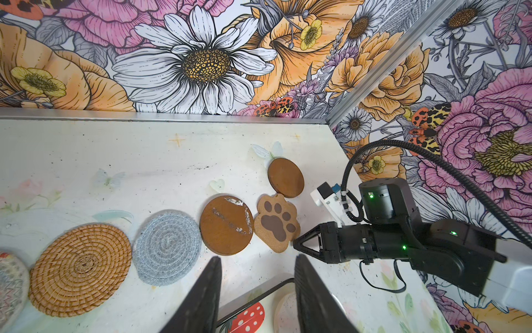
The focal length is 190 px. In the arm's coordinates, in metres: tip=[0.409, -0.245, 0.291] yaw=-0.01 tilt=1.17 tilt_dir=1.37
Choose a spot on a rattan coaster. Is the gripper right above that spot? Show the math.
Rattan coaster: pixel (80, 269)
Going straight down, the gripper lands at: (185, 302)
Gap right in the image ≈ -0.146 m
Gap up in the image ≈ 0.033 m
Image right, in the arm's axes = (cos(yaw), sin(yaw)) = (cos(-0.01), sin(-0.01)) = (1.000, -0.010)
Image up, in the arm's axes = (-sin(yaw), cos(yaw)) = (0.010, 1.000)
Move = gap right * image right + gap up * image up = -0.146 * (1.000, -0.010) + 0.033 * (0.010, 1.000) = (-0.146, 0.034) m
Goal = tip + move = (0.409, -0.245) + (-0.146, 0.034) = (0.263, -0.211) m
Distance to move = sqrt((-0.146)^2 + 0.034^2) = 0.150 m
Lined up (within 0.02 m)? 0.150 >= 0.02, so no
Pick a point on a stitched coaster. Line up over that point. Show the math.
Stitched coaster: pixel (167, 247)
Going straight down, the gripper lands at: (185, 302)
Gap right in the image ≈ -0.045 m
Gap up in the image ≈ 0.070 m
Image right, in the arm's axes = (cos(yaw), sin(yaw)) = (cos(-0.01), sin(-0.01)) = (1.000, -0.010)
Image up, in the arm's axes = (-sin(yaw), cos(yaw)) = (0.010, 1.000)
Move = gap right * image right + gap up * image up = -0.045 * (1.000, -0.010) + 0.070 * (0.010, 1.000) = (-0.044, 0.070) m
Goal = tip + move = (0.409, -0.245) + (-0.044, 0.070) = (0.365, -0.175) m
Distance to move = sqrt((-0.044)^2 + 0.070^2) = 0.083 m
Lined up to begin with (within 0.02 m)? 0.083 >= 0.02, so no
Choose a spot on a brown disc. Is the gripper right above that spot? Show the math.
Brown disc: pixel (226, 220)
Going straight down, the gripper lands at: (185, 302)
Gap right in the image ≈ 0.049 m
Gap up in the image ≈ 0.126 m
Image right, in the arm's axes = (cos(yaw), sin(yaw)) = (cos(-0.01), sin(-0.01)) = (1.000, -0.010)
Image up, in the arm's axes = (-sin(yaw), cos(yaw)) = (0.010, 1.000)
Move = gap right * image right + gap up * image up = 0.049 * (1.000, -0.010) + 0.126 * (0.010, 1.000) = (0.050, 0.126) m
Goal = tip + move = (0.409, -0.245) + (0.050, 0.126) = (0.459, -0.119) m
Distance to move = sqrt(0.050^2 + 0.126^2) = 0.136 m
Lined up (within 0.02 m)? 0.136 >= 0.02, so no
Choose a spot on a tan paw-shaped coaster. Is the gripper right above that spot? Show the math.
Tan paw-shaped coaster: pixel (278, 229)
Going straight down, the gripper lands at: (185, 302)
Gap right in the image ≈ 0.171 m
Gap up in the image ≈ 0.127 m
Image right, in the arm's axes = (cos(yaw), sin(yaw)) = (cos(-0.01), sin(-0.01)) = (1.000, -0.010)
Image up, in the arm's axes = (-sin(yaw), cos(yaw)) = (0.010, 1.000)
Move = gap right * image right + gap up * image up = 0.171 * (1.000, -0.010) + 0.127 * (0.010, 1.000) = (0.172, 0.125) m
Goal = tip + move = (0.409, -0.245) + (0.172, 0.125) = (0.581, -0.120) m
Distance to move = sqrt(0.172^2 + 0.125^2) = 0.213 m
Lined up (within 0.02 m)? 0.213 >= 0.02, so no
